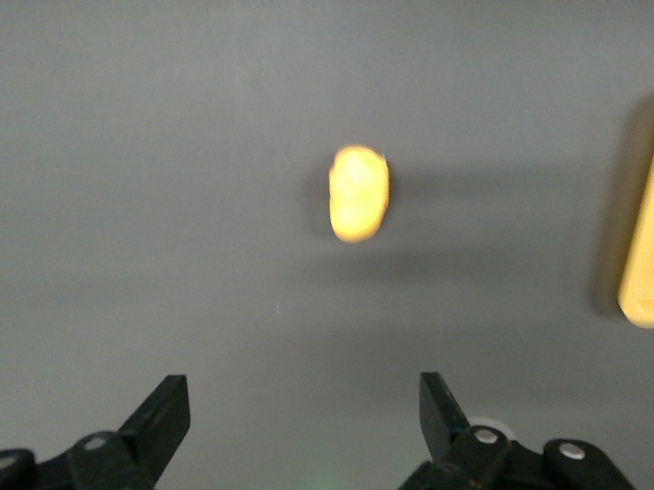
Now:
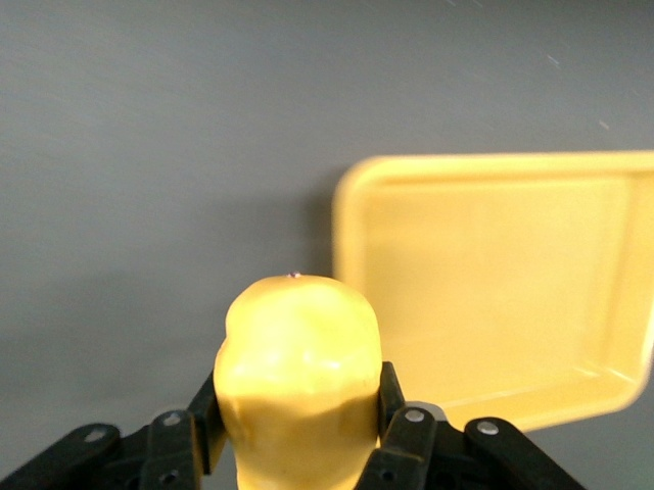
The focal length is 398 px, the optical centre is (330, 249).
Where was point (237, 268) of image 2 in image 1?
[566, 165]
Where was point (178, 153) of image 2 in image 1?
[547, 78]
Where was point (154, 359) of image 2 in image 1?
[496, 226]
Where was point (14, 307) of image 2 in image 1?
[424, 181]
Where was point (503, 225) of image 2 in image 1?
out of view
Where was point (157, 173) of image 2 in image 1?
[530, 92]
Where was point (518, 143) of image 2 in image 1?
out of view
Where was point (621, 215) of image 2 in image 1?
out of view
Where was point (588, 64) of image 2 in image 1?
out of view
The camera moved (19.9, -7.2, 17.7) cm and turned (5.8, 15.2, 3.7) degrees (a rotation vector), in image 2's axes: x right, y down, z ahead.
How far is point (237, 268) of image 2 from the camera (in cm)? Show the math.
In image 1: (566, 165)
Lens distortion: small
Without the rotation = (566, 165) rotated by (-5.8, -15.2, -3.7) degrees = (434, 203)
Parallax in x = 434 − 237 = 197 px
Pixels from centre = 434 − 330 = 104 px
Depth = (focal length × move right − pixels from centre × move ahead) / parallax = (398 × 19.9 − 104 × 17.7) / 197 = (7920.2 − 1840.8) / 197 = 6079.4 / 197 = 30.9 cm
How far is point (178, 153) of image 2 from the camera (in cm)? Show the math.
In image 1: (547, 78)
Lens distortion: small
Without the rotation = (547, 78) rotated by (-5.8, -15.2, -3.7) degrees = (411, 129)
Parallax in x = 411 − 178 = 233 px
Pixels from centre = 411 − 330 = 81 px
Depth = (focal length × move right − pixels from centre × move ahead) / parallax = (398 × 19.9 − 81 × 17.7) / 233 = (7920.2 − 1433.7) / 233 = 6486.5 / 233 = 27.8 cm
